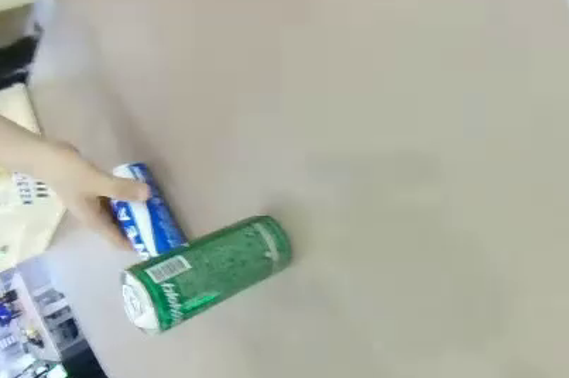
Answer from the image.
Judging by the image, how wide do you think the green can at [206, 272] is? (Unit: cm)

About 4.7 cm.

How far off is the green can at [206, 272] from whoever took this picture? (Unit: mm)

About 340 mm.

